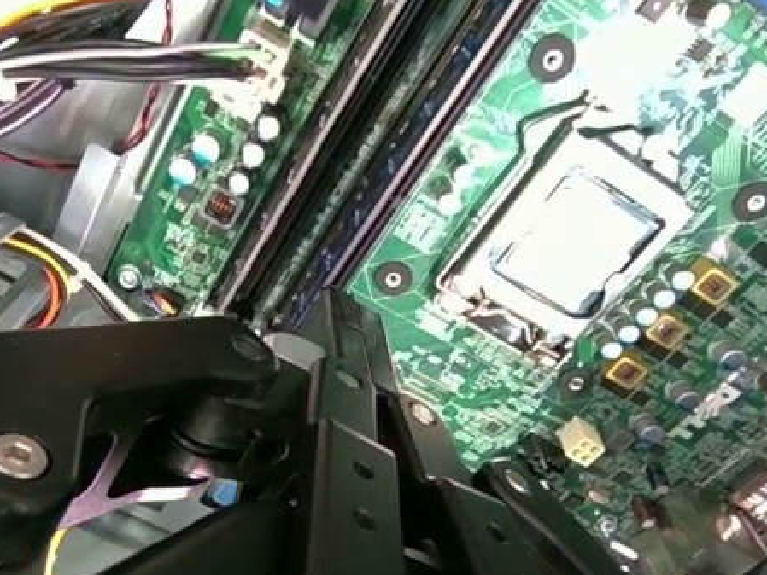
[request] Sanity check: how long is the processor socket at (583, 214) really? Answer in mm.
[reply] Probably 72 mm.
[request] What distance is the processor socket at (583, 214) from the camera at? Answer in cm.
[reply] Somewhere near 19.4 cm.
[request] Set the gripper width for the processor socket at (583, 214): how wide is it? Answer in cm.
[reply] Approximately 5.1 cm.
